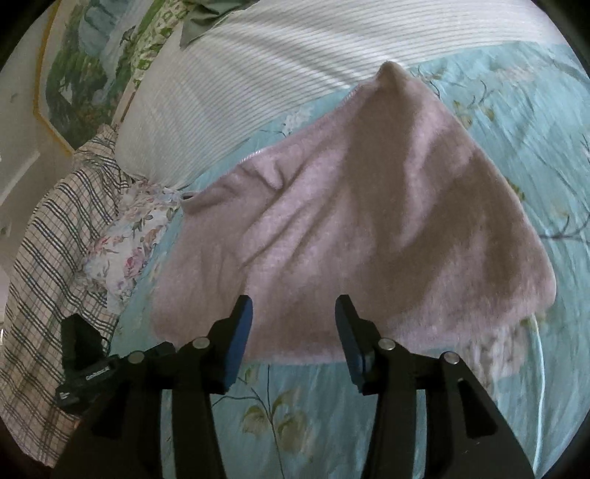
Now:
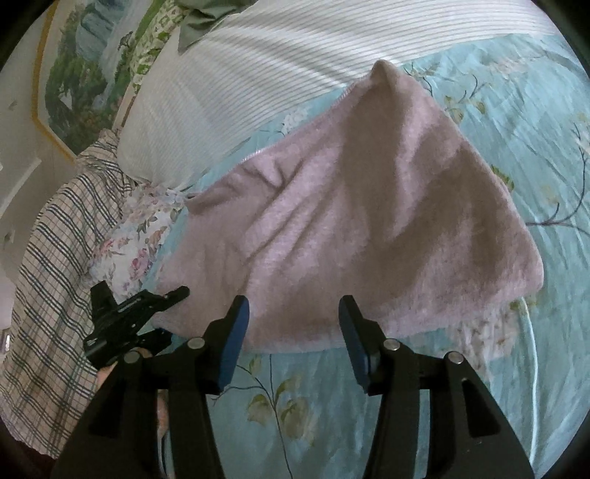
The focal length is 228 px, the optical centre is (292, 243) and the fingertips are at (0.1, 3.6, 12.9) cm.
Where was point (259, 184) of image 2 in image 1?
[258, 185]
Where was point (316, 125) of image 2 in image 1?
[319, 126]
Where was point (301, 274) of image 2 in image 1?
[301, 282]
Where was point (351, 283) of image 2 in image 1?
[356, 296]
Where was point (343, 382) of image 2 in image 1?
[345, 399]
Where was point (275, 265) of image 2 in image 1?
[274, 272]
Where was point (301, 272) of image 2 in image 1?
[301, 281]
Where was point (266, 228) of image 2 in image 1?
[264, 232]
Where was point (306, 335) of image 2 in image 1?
[306, 347]
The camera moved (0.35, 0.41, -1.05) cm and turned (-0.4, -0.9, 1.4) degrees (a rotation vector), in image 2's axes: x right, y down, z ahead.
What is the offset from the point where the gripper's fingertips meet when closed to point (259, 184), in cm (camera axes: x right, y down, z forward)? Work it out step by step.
In image 1: (258, 185)
Lens distortion: small
Without the rotation = (258, 185) rotated by (0.4, 0.9, -1.4) degrees = (260, 184)
Shift in x = 260 − 259 = 1 px, too small to triangulate
Depth ≈ 30.2 cm
Right of the camera ≈ -4.5 cm
Down from the camera ≈ -8.2 cm
Offset = (right, down, depth) − fingertips = (-4.5, -8.2, 30.2) − (0.1, 3.6, 12.9) = (-4.6, -11.8, 17.3) cm
Is that point where the fingertips would close? no
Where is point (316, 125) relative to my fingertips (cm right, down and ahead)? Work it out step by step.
In image 1: (319, 126)
Lens distortion: too large to triangulate
Depth ≈ 26.2 cm
Right of the camera ≈ 3.1 cm
Down from the camera ≈ -15.1 cm
Offset = (right, down, depth) − fingertips = (3.1, -15.1, 26.2) − (0.1, 3.6, 12.9) = (3.0, -18.7, 13.3) cm
Is that point where the fingertips would close? no
